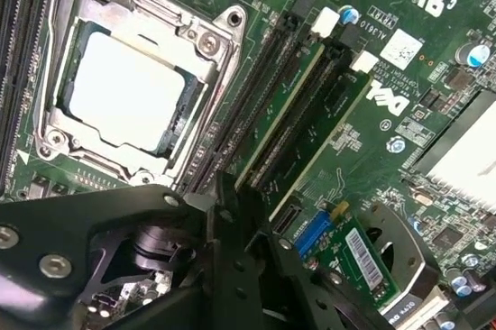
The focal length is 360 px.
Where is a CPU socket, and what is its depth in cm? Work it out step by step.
Position in the image: (146, 68)
Edge pixels: (56, 74), (220, 100)
Span in pixels = √((220 - 56)² + (100 - 74)²) = 166 px
Actual span ≈ 7.2 cm
Distance = focal length · actual span / span in pixels = 360 · 7.2 / 166 = 15.6 cm
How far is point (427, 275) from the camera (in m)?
0.123
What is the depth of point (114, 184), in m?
0.188
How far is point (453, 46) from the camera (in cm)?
14.5
